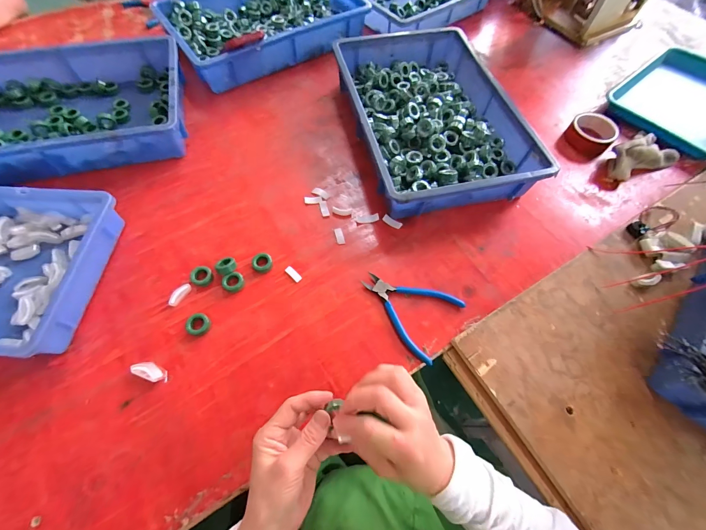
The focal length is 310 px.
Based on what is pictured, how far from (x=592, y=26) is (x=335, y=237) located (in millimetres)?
883

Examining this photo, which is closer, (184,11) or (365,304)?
(365,304)

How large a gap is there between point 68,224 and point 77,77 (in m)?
0.38

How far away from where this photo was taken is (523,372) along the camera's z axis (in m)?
0.42

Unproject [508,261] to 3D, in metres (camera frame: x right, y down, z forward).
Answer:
(0.256, -0.006, 0.506)

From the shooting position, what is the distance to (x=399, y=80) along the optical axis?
0.65m

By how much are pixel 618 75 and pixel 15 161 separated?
123.0 centimetres

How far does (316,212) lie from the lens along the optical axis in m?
0.54

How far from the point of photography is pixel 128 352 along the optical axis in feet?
1.36

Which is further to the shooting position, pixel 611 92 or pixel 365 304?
pixel 611 92

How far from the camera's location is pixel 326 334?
1.421ft

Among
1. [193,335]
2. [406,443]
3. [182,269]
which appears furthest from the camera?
[182,269]

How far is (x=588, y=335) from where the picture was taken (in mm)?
443

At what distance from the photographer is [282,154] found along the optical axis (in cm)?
57.3

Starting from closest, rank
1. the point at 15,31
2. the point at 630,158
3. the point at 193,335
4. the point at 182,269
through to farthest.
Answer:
the point at 193,335, the point at 182,269, the point at 630,158, the point at 15,31

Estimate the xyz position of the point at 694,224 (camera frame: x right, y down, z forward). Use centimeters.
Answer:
(58.2, -6.8, 52.4)

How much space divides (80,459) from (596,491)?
24.07 inches

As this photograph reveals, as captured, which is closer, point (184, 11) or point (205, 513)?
point (205, 513)

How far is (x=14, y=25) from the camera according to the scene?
2.521 feet

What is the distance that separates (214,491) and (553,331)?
489 millimetres

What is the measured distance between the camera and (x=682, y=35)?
0.84 m

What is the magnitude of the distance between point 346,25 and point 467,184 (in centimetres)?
53.2

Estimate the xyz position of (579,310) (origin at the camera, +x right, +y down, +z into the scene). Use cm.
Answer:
(33.5, 6.7, 45.4)
